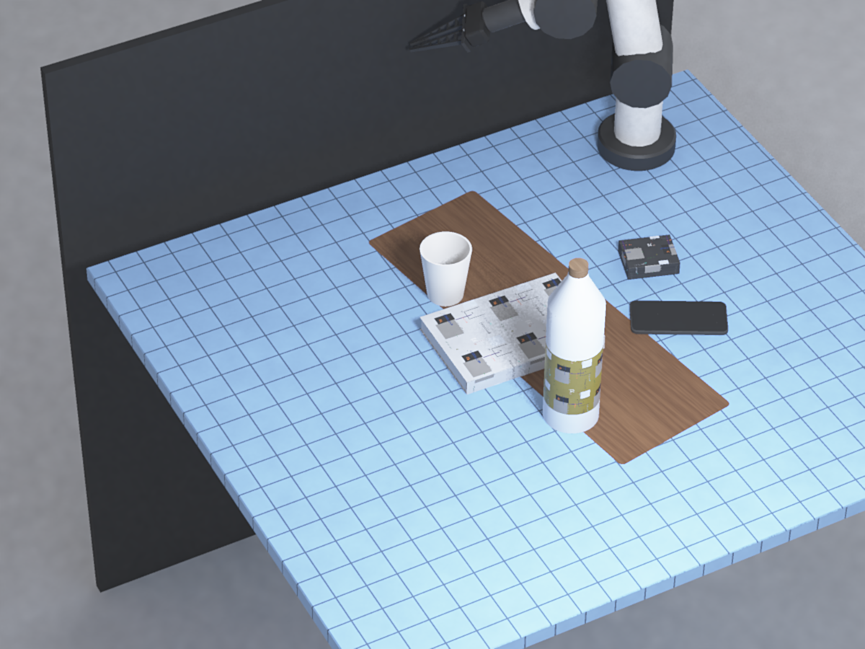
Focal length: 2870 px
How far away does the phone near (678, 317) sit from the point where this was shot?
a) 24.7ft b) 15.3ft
b
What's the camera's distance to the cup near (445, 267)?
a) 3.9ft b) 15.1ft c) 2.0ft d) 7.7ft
b
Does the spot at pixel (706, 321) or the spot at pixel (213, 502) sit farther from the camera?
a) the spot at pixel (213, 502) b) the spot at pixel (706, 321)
a
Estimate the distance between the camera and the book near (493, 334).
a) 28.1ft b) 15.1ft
b
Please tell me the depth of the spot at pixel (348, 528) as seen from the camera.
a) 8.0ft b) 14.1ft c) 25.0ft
b
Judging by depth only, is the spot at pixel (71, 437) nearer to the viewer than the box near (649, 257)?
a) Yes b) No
b
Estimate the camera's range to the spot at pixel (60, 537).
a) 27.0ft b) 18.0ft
b
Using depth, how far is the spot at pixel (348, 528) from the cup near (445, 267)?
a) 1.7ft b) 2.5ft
a
